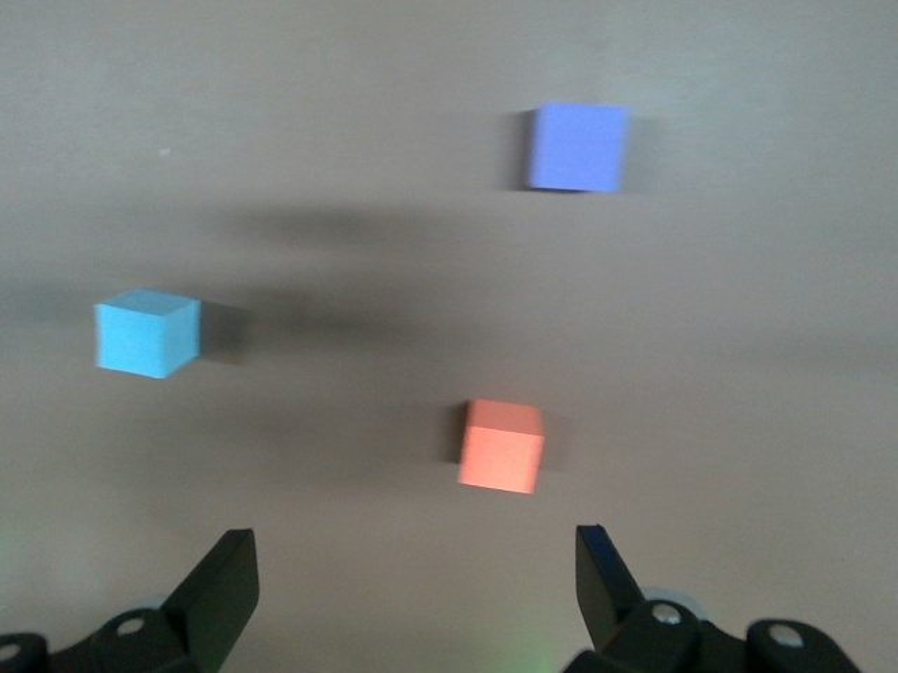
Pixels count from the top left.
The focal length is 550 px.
need to line up on the blue block seen at (148, 331), how much each way
A rough figure will do. Answer in a sentence. -> Along its own axes, the gripper should go toward the blue block seen at (148, 331) by 25 cm left and 3 cm up.
Left or right: which way must the jaws travel to line up with the orange block seen at (501, 445)? Answer in a sentence. -> Measured against the claw, the orange block seen at (501, 445) lies right.
Where do I need to move, side to side and up and down, to be pointing at the purple block seen at (578, 147)? A rough figure will do. Answer in a sentence. -> To center the purple block seen at (578, 147) on the tool axis, the gripper moves 11 cm right and 17 cm up.
How far ahead of the fingertips, along the approach axis, is the blue block seen at (148, 331)? A rough figure will do. Answer in a sentence. -> Ignoring sideways offset, the blue block seen at (148, 331) is ahead of the fingertips along the gripper's pointing direction by 31 cm.
Camera distance of the orange block seen at (501, 445)? A rough figure will do. Answer in a sentence. -> The distance between the camera and the orange block seen at (501, 445) comes out to 48 cm.
